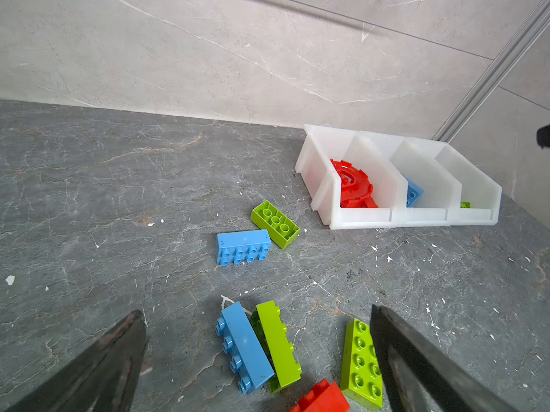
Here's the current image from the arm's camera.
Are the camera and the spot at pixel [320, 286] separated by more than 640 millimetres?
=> no
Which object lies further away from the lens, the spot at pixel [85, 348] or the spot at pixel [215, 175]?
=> the spot at pixel [215, 175]
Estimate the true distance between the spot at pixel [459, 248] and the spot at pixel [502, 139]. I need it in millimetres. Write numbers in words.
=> four hundred seventy-three millimetres
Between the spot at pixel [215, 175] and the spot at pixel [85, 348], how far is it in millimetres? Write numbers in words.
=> two hundred fifty-five millimetres
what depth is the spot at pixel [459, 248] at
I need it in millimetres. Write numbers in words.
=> four hundred twenty-eight millimetres
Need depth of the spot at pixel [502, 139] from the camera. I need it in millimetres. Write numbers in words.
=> six hundred eighty-one millimetres
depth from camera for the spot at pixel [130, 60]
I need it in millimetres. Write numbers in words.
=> four hundred seven millimetres
